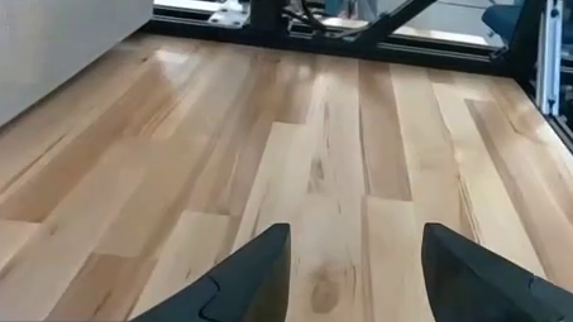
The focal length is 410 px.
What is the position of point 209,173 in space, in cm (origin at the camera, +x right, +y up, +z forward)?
(-6.4, -1.1, 35.1)

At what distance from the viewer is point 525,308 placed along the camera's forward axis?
0.195ft

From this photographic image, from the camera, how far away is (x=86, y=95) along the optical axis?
447mm

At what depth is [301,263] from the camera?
10.87 inches

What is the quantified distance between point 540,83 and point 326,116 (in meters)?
0.296

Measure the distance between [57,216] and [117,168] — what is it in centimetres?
6.2

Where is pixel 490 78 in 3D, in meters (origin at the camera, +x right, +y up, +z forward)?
(0.290, 0.117, 0.560)

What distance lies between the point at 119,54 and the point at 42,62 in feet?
0.475

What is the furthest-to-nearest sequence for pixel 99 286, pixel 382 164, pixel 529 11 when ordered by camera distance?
pixel 529 11 > pixel 382 164 > pixel 99 286

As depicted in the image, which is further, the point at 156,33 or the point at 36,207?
the point at 156,33

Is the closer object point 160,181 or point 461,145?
point 160,181

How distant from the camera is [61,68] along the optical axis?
432mm

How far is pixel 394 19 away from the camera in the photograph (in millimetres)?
557

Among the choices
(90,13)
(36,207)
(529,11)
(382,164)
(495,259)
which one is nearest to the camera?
(495,259)

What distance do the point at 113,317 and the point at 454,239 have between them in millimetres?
215

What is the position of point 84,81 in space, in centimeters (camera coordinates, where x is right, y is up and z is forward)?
(-22.1, 8.7, 47.2)

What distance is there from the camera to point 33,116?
1.331 feet

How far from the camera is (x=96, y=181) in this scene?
0.336 metres

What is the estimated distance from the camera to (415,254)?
286mm

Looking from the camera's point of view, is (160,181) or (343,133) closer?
(160,181)

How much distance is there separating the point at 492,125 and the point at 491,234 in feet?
0.619

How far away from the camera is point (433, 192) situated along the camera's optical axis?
0.344 metres

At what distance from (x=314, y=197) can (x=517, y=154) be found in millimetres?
229
